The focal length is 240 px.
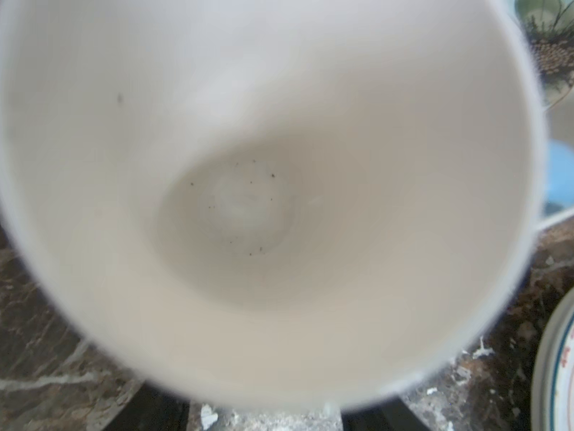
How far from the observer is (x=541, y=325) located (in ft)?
0.572

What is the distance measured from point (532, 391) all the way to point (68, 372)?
258 mm

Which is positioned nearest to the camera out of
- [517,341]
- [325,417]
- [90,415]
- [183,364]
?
[183,364]

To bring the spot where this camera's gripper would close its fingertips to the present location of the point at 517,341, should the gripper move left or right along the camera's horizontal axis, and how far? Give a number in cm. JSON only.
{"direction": "right", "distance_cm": 15.4}

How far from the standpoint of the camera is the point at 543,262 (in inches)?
7.22

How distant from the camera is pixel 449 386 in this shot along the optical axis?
5.98 inches

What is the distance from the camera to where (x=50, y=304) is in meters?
0.108

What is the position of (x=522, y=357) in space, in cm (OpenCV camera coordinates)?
(14.6, 8.3, 16.7)

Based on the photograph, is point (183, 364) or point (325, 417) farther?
point (325, 417)

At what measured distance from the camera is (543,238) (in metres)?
0.187

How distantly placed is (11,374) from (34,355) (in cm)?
1.1

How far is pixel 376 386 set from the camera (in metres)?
0.043

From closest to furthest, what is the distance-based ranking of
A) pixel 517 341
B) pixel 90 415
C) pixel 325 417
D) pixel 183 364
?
pixel 183 364
pixel 90 415
pixel 325 417
pixel 517 341

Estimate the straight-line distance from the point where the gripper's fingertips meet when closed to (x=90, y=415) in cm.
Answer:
9.2

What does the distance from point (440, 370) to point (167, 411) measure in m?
0.154

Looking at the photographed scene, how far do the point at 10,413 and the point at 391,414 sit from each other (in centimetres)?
16.0

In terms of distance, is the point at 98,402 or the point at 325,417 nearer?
the point at 98,402

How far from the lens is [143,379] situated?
11.1 cm

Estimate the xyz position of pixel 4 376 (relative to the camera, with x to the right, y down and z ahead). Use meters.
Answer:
(-0.131, 0.070, 0.099)

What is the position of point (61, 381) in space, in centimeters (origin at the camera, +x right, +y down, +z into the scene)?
(-10.7, 7.4, 10.5)

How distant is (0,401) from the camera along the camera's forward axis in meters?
0.098

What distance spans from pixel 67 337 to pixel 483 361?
0.233m

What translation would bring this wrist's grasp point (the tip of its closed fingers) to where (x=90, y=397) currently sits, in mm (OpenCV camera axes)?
(-84, 31, 13)

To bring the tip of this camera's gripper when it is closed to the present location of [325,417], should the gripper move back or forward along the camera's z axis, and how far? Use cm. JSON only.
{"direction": "forward", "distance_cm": 3.8}

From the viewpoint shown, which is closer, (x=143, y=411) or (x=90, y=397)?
(x=143, y=411)

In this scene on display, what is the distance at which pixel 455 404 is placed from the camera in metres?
0.151
